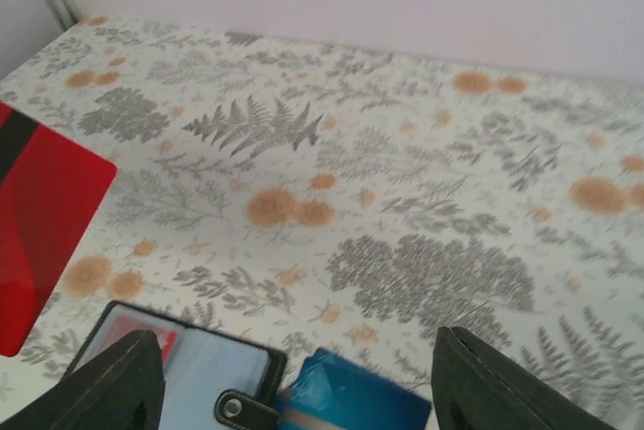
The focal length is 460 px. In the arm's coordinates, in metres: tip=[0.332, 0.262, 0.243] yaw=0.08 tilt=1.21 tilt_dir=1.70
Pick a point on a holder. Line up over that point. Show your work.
Holder: at (202, 371)
Going straight down, the gripper lands: below the picture
Gap right in the picture ≈ -0.101 m
Gap up in the picture ≈ 0.086 m
Picture right, in the arm's axes = (cos(yaw), sin(yaw)) = (cos(0.08), sin(0.08)) = (0.997, 0.080)
Picture up, in the arm's axes = (-sin(yaw), cos(yaw)) = (-0.080, 0.997)
Move = gap right × picture right + gap up × picture up = -0.101 × (0.997, 0.080) + 0.086 × (-0.080, 0.997) = (-0.108, 0.078) m
Goal = tip + move = (0.332, 0.262) + (-0.108, 0.078) = (0.224, 0.340) m
Distance to move = √((-0.108)² + 0.078²) = 0.133 m
Lined up to begin with (within 0.02 m)? 0.133 ≥ 0.02, so no
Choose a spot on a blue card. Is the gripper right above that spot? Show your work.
Blue card: at (352, 406)
Going straight down, the gripper lands: below the picture
Gap right in the picture ≈ -0.001 m
Gap up in the picture ≈ 0.064 m
Picture right, in the arm's axes = (cos(yaw), sin(yaw)) = (cos(0.08), sin(0.08)) = (0.997, 0.080)
Picture up, in the arm's axes = (-sin(yaw), cos(yaw)) = (-0.080, 0.997)
Move = gap right × picture right + gap up × picture up = -0.001 × (0.997, 0.080) + 0.064 × (-0.080, 0.997) = (-0.006, 0.064) m
Goal = tip + move = (0.332, 0.262) + (-0.006, 0.064) = (0.326, 0.326) m
Distance to move = √((-0.006)² + 0.064²) = 0.064 m
Lined up (within 0.02 m)? 0.064 ≥ 0.02, so no
